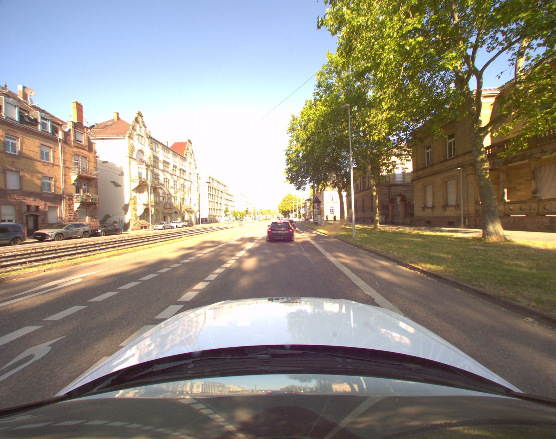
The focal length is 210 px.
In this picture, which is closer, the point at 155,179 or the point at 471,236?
the point at 471,236

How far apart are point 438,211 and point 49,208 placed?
40870 millimetres

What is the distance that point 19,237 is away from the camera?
673 inches

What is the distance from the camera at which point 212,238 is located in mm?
16248

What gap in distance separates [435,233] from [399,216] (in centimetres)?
1767

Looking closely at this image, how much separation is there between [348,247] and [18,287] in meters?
11.3

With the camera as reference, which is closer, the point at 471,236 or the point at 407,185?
the point at 471,236

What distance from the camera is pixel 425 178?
785 inches

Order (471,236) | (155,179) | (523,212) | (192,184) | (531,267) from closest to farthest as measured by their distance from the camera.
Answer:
(531,267), (471,236), (523,212), (155,179), (192,184)

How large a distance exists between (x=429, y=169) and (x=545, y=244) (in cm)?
1433

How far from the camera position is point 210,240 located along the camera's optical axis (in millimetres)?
14760

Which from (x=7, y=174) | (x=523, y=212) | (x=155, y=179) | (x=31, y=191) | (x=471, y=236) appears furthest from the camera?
(x=155, y=179)

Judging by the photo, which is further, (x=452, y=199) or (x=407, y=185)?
(x=407, y=185)

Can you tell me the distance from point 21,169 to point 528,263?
3693cm

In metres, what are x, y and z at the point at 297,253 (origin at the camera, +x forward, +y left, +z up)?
(9.12, -0.70, -1.51)

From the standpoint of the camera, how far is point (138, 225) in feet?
123

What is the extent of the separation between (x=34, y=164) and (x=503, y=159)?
136ft

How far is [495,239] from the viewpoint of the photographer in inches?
325

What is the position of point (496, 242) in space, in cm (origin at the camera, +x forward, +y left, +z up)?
(804, -827, -93)

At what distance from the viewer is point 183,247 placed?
37.9 ft

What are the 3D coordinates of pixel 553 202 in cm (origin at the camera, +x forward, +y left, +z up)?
(1069, -1398, 79)

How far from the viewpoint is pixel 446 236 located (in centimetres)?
1114

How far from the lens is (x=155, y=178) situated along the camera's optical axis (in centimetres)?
4390
